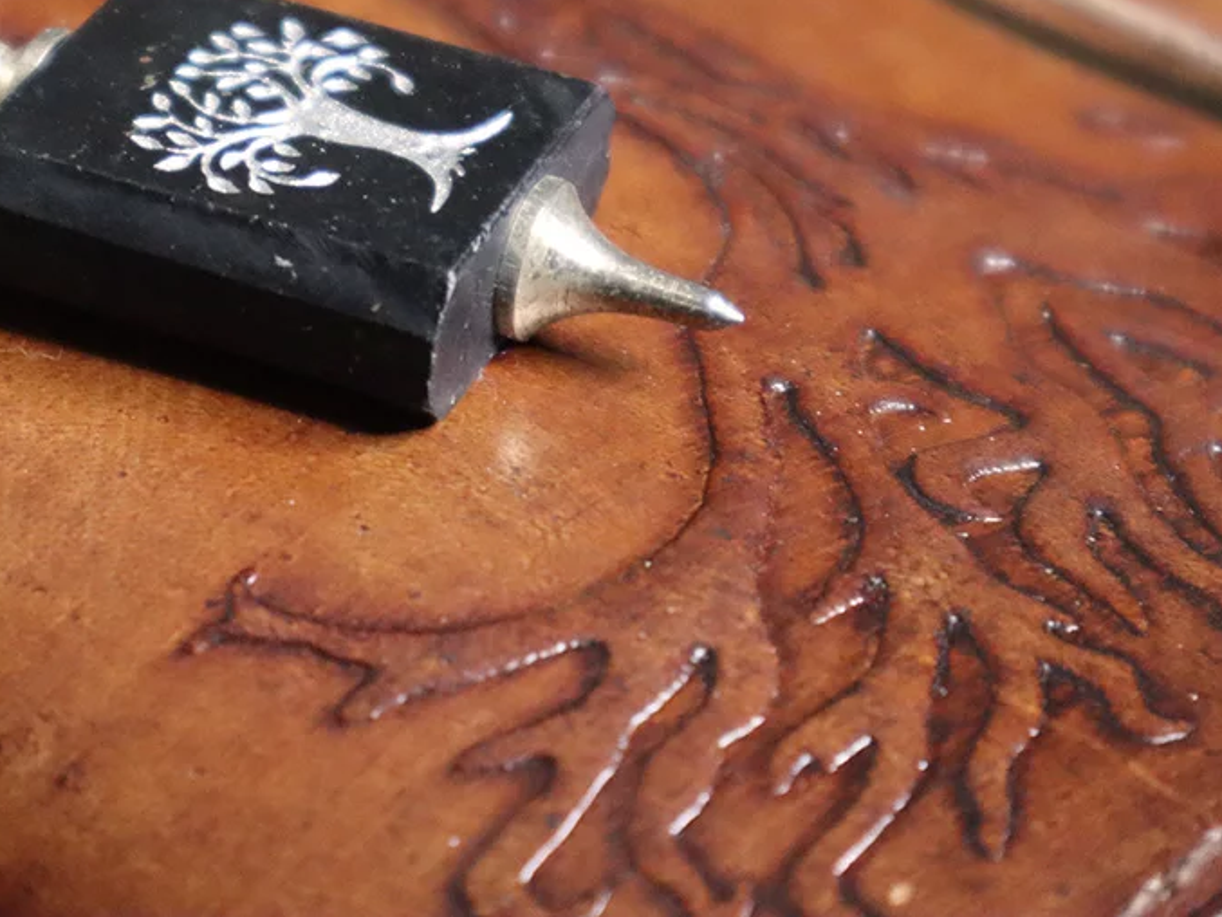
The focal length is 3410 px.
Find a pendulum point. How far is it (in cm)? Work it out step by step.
Location: (585, 275)
Endpoints: (502, 250), (740, 320)
Apparent size = sqrt((740 - 502)^2 + (320 - 250)^2) = 248 px
Physical size: about 1.3 cm
Distance = focal length * physical size / apparent size = 3410 * 1.3 / 248 = 17.9 cm
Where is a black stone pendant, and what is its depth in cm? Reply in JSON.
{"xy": [286, 185], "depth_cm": 18.0}
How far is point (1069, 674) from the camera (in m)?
0.174
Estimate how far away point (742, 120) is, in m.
0.214
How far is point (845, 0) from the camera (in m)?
0.231
